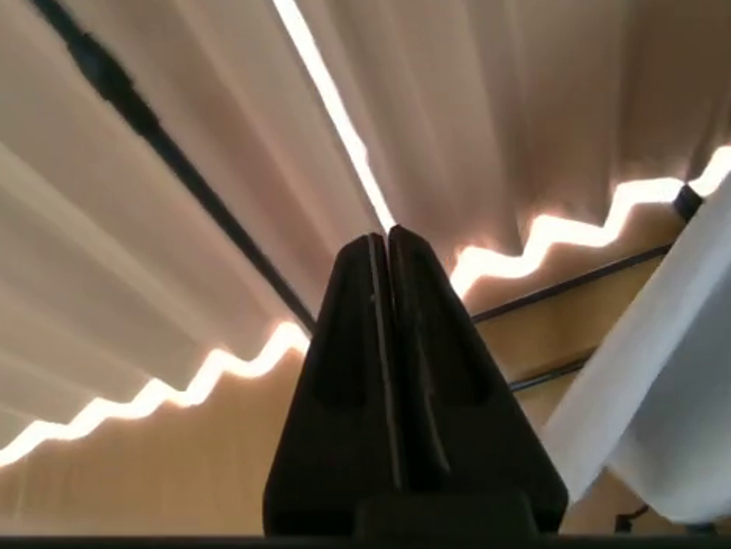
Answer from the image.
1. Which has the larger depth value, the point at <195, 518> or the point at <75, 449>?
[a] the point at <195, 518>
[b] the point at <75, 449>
[b] the point at <75, 449>
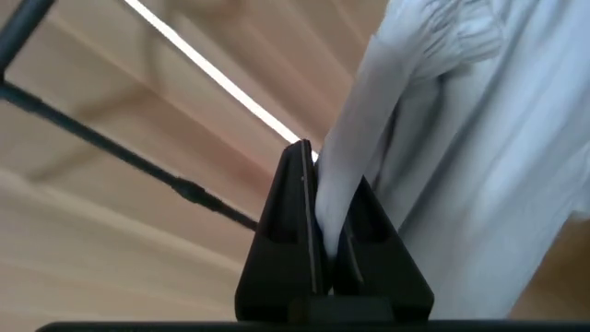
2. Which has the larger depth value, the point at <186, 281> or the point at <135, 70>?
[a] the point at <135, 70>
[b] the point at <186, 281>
[b] the point at <186, 281>
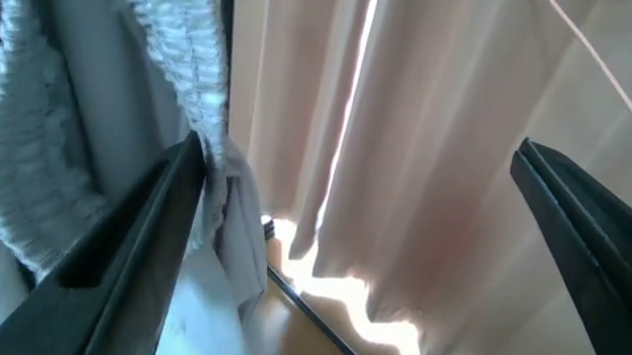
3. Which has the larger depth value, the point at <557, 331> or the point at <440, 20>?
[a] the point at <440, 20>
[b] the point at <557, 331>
[b] the point at <557, 331>
